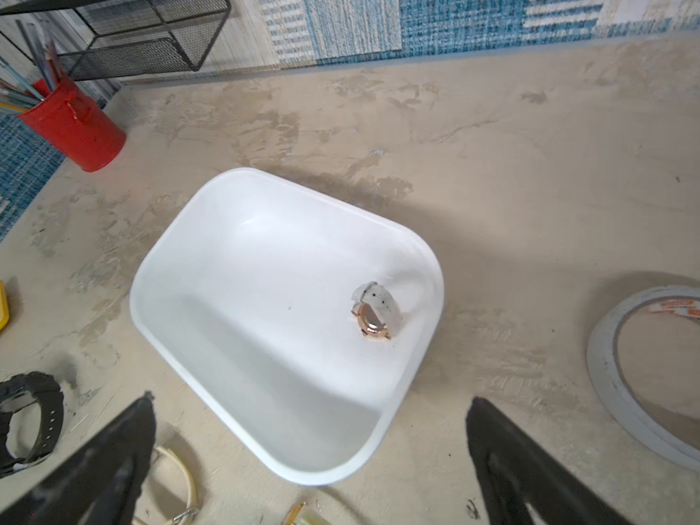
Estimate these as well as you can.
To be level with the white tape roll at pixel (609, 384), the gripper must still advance 0.07 metres.
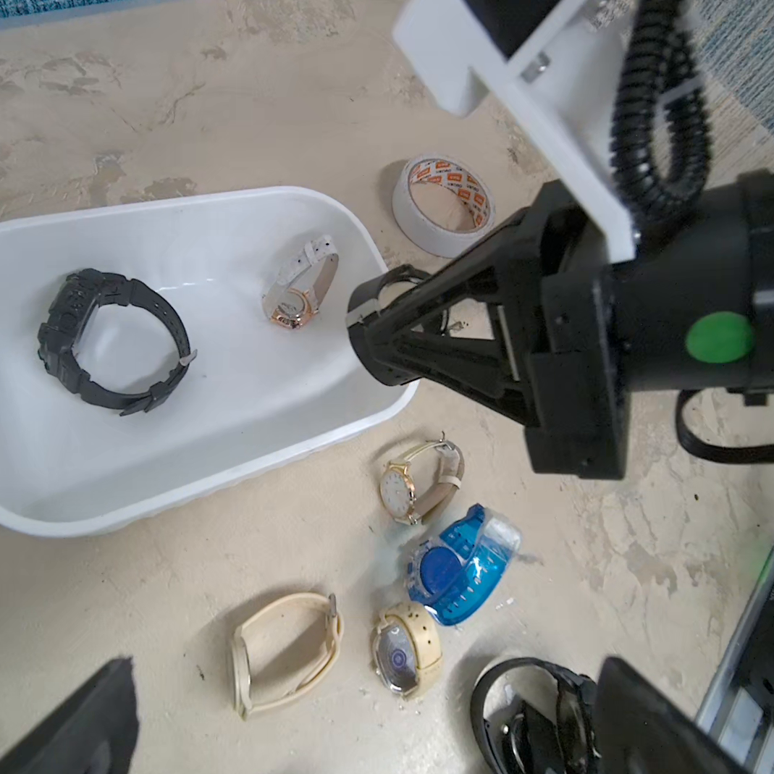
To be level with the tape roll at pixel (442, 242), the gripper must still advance 0.36 metres.
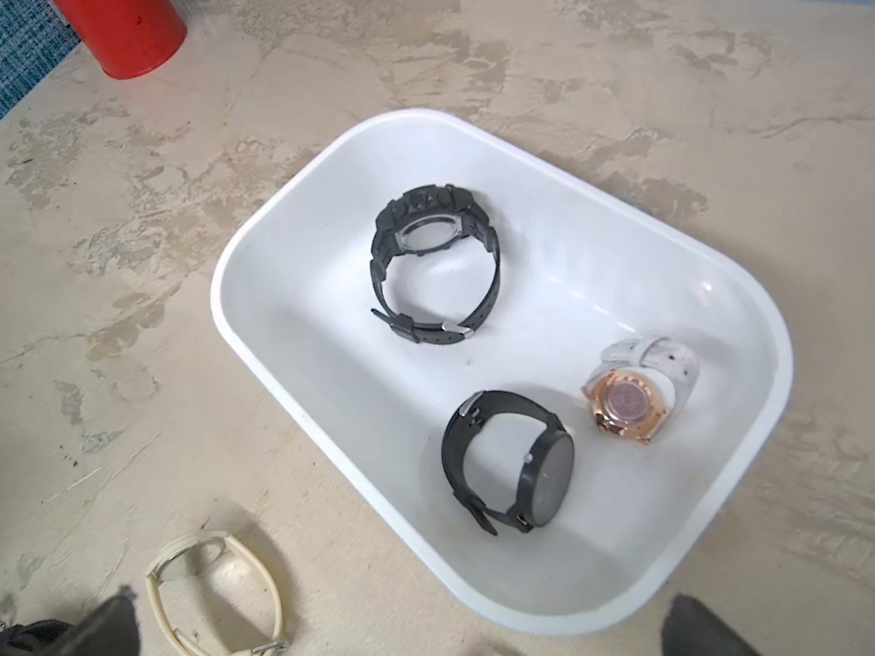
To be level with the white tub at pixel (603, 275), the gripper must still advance 0.20 metres.
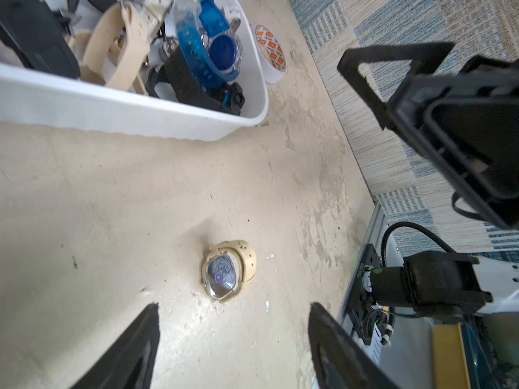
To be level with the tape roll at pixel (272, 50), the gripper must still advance 0.39 metres.
